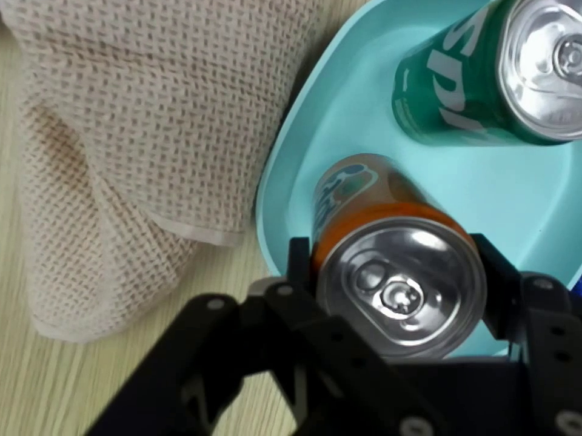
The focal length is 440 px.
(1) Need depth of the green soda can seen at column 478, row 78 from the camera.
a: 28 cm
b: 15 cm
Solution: b
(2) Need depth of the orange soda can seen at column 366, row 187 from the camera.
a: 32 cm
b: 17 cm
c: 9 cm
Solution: b
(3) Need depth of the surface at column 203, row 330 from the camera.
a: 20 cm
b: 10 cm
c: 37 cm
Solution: b
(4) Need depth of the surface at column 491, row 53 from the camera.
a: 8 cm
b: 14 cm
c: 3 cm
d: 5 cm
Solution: b
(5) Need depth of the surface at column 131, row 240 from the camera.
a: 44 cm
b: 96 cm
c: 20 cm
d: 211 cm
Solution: c
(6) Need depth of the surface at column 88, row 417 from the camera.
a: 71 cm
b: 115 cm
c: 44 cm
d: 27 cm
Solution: d
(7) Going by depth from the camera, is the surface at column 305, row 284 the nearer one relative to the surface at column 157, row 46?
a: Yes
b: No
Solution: a
